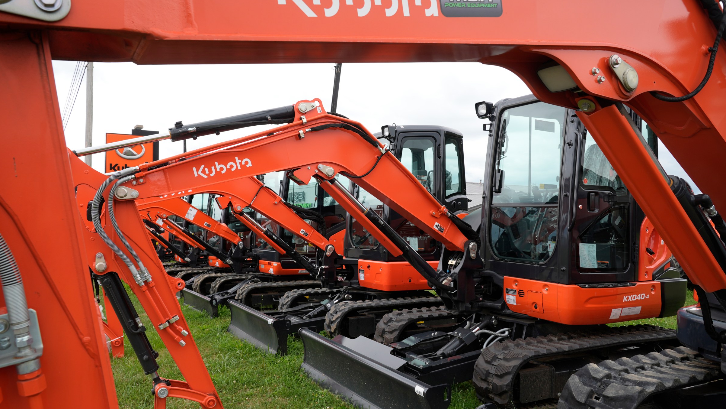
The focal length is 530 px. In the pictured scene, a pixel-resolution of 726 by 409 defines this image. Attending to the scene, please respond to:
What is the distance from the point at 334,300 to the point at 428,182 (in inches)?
88.0

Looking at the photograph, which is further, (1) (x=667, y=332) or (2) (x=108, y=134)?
(2) (x=108, y=134)

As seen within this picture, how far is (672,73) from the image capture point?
230 cm

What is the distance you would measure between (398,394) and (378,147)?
2.36 m

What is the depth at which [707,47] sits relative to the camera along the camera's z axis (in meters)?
2.38

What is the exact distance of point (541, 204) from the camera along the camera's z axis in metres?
4.96

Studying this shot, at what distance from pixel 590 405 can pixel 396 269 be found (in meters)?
4.47

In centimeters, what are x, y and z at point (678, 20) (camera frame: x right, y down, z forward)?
(138, -80, 233)

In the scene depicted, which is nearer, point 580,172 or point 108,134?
point 580,172

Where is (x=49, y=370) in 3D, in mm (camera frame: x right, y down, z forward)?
(-885, 468, 1491)

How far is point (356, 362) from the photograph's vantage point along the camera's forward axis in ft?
15.8

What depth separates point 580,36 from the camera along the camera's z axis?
211 centimetres

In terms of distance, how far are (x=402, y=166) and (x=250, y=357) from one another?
3.19m

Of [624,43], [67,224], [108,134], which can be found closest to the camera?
[67,224]

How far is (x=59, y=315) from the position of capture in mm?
1493

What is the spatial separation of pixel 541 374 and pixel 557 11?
11.2 feet

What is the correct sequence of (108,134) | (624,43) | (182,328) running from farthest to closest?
(108,134) > (182,328) > (624,43)

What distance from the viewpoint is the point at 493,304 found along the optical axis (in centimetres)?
532

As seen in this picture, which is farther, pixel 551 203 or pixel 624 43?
pixel 551 203

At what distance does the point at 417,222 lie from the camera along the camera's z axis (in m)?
5.57

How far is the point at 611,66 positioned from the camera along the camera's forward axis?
2172mm

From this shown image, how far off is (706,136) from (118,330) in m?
6.69

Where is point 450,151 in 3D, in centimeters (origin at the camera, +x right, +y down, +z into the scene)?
(134, -81, 816)
